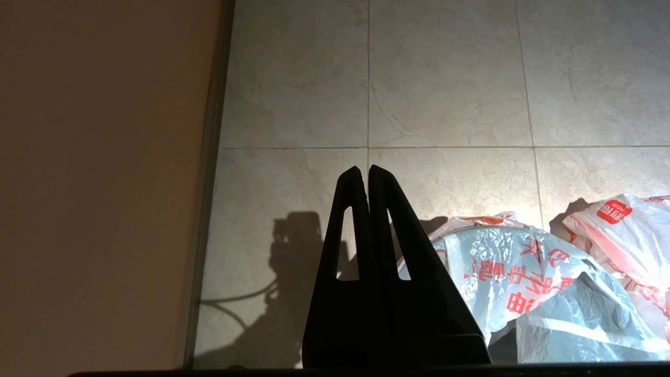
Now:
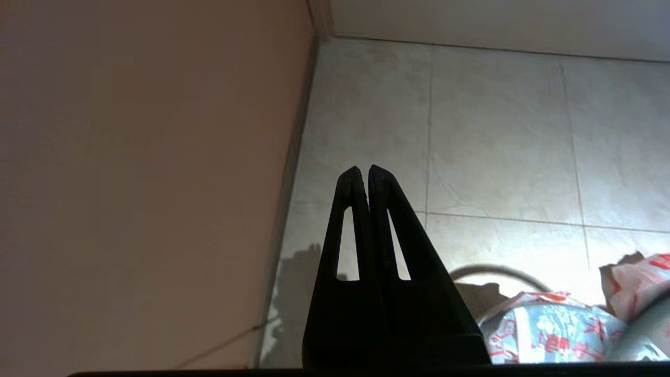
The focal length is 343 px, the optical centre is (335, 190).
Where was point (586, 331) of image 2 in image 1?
[522, 252]
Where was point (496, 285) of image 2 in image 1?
[444, 218]
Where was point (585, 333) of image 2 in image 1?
[522, 255]
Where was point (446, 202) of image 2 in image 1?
[389, 134]
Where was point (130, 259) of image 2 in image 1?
out of view
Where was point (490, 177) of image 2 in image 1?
[436, 103]
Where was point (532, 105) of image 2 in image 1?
[479, 19]
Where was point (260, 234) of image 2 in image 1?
[176, 187]
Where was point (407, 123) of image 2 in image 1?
[343, 50]
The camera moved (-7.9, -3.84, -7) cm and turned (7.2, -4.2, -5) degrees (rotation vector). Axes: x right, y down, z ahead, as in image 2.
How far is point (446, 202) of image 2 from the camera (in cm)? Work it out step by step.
Same point in image 1: (389, 134)
Lens distortion: small
Corrected for the turn = (389, 134) rotated by (-7.2, 4.2, 5) degrees = (417, 183)
Parallax in x = 417 - 446 = -29 px
Pixels from centre = 417 - 335 = 82 px
Depth = (focal length · move right - pixels from centre · move ahead) / parallax = (343 · (-7.9) - 82 · (-7)) / (-29) = (-2709.7 - (-574)) / (-29) = -2135.7 / (-29) = 73.6 cm
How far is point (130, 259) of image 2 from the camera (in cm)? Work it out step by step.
Same point in image 1: out of view, so can't triangulate
Estimated depth ≈ 32.7 cm
